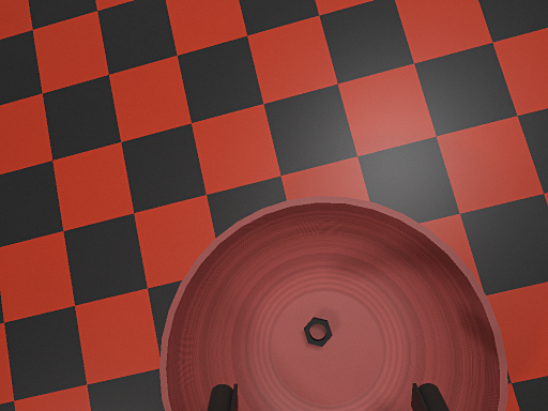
Checking the nut at pixel (311, 338) against the spot at pixel (21, 188), the farther from the camera turns out to be the spot at pixel (21, 188).
Checking the spot at pixel (442, 377) against the spot at pixel (30, 115), the farther from the camera turns out to be the spot at pixel (30, 115).
Checking the bowl at pixel (344, 280) against the spot at pixel (207, 257), the farther from the camera turns out to be the bowl at pixel (344, 280).
In this image, the depth of the spot at pixel (290, 346) is roughly 23.6 cm.
The distance from the nut at pixel (311, 338) to the spot at pixel (180, 211) is 10.2 cm.
The camera sees the spot at pixel (180, 211) at a depth of 25.8 cm.
